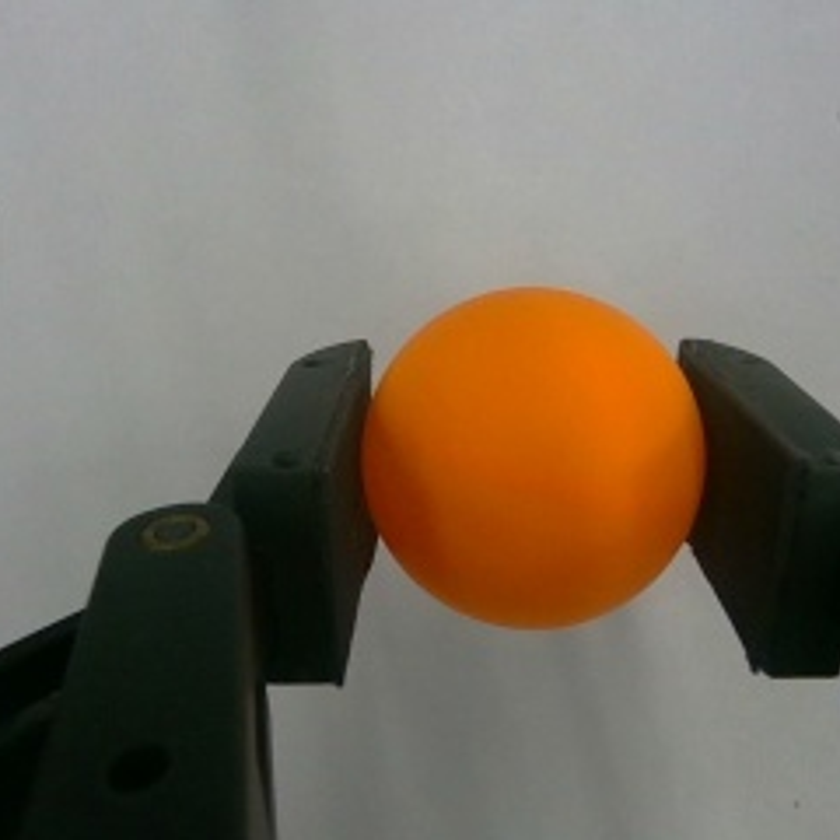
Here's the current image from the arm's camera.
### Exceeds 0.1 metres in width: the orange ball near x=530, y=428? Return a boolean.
false

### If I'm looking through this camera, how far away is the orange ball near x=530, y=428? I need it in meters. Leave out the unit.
0.09

